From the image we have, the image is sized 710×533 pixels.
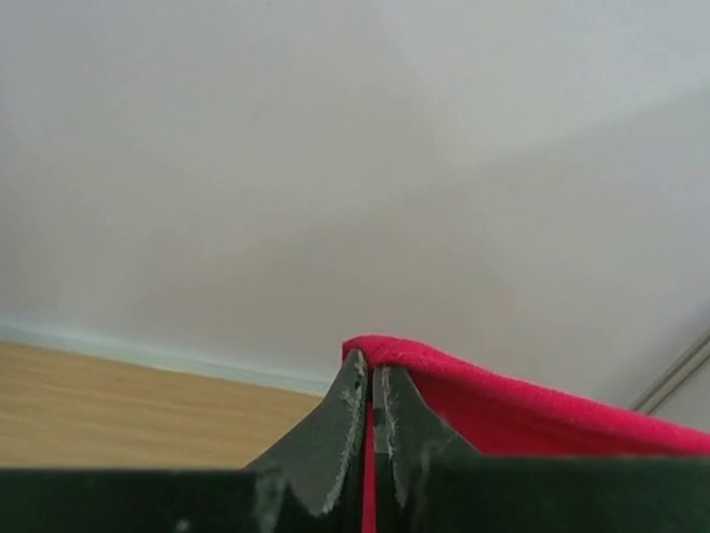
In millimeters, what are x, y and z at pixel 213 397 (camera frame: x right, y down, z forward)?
(-194, 181, 867)

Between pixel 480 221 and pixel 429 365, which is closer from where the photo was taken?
pixel 429 365

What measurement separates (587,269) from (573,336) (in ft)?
0.451

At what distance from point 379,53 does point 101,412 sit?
54.2 centimetres

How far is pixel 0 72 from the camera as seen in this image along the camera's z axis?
635 mm

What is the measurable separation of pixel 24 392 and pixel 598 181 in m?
0.758

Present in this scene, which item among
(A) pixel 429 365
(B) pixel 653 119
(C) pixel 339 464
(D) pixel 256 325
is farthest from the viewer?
(D) pixel 256 325

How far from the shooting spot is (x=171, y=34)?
2.067 feet

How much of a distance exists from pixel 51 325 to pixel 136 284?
0.136 metres

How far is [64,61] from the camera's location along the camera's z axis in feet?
2.083

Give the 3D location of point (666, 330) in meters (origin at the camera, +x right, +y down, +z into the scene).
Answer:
(0.508, 0.104, 0.991)

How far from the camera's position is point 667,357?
1.035m

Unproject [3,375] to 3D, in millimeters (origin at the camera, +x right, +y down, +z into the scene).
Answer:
(-430, 134, 782)

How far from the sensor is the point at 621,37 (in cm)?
67.4

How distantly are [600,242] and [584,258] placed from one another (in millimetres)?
32

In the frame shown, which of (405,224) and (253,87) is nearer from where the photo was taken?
(253,87)

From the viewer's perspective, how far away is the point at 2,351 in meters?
0.809

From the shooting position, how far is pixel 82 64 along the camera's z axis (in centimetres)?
63.9

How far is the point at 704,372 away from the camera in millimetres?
1028

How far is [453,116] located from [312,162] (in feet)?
0.554

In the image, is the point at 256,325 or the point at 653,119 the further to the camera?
the point at 256,325

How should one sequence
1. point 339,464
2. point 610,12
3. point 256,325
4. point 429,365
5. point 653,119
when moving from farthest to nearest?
point 256,325 → point 653,119 → point 610,12 → point 429,365 → point 339,464

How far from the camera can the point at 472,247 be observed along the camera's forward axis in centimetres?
83.6
